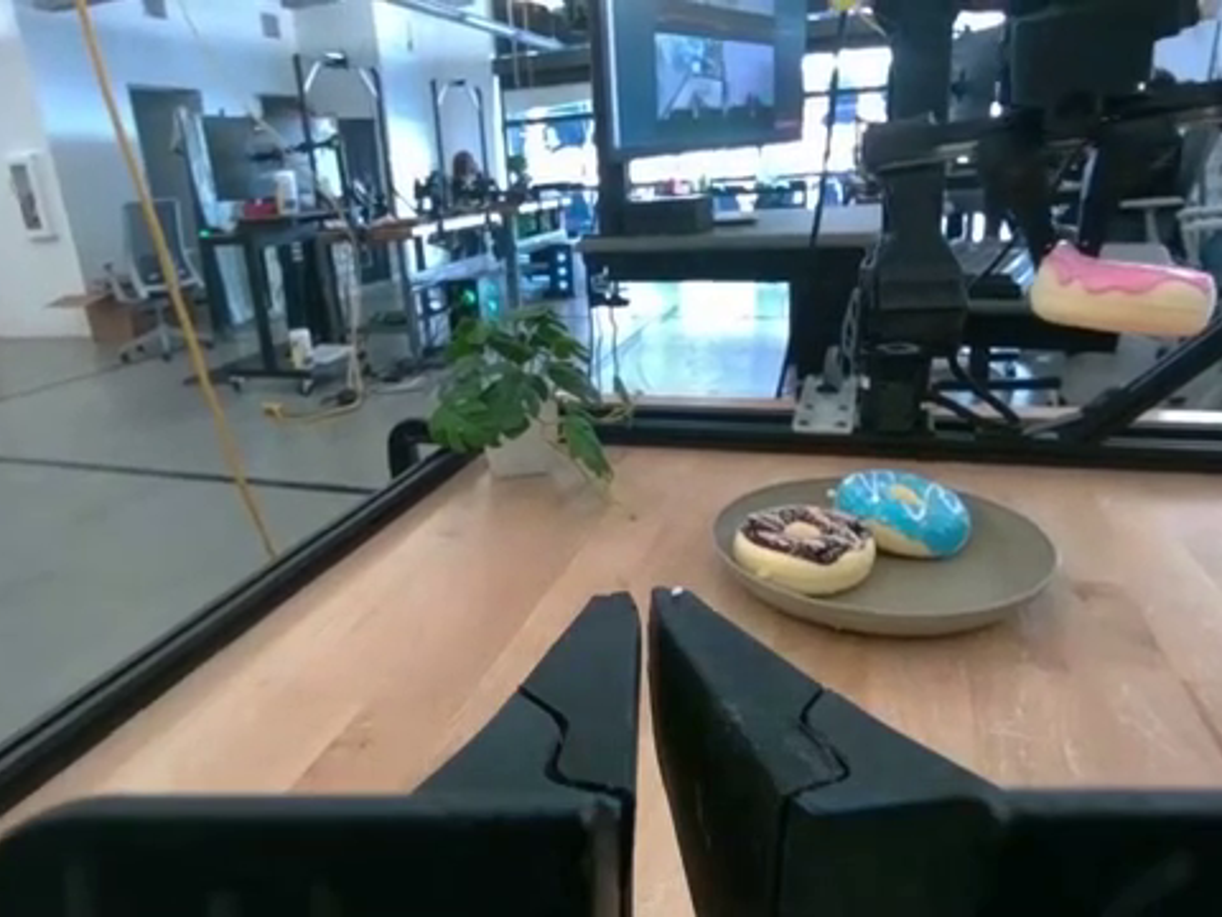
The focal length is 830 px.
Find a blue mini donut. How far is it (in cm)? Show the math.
Location: (915, 513)
Opposite edges: (890, 552), (916, 475)
Apparent size = √((916 - 890)² + (552 - 475)²) = 81 px
True size ≈ 5.2 cm
Depth = focal length × true size / apparent size = 830 × 5.2 / 81 = 53.3 cm
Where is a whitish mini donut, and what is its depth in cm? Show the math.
Location: (800, 546)
Opposite edges: (738, 532), (871, 566)
Apparent size = √((871 - 738)² + (566 - 532)²) = 137 px
True size ≈ 7.6 cm
Depth = focal length × true size / apparent size = 830 × 7.6 / 137 = 46.0 cm
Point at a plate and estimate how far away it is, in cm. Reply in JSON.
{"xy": [989, 576], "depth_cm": 47.6}
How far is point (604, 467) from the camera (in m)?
0.647
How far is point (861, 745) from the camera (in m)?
0.064
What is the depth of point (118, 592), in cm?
213.2
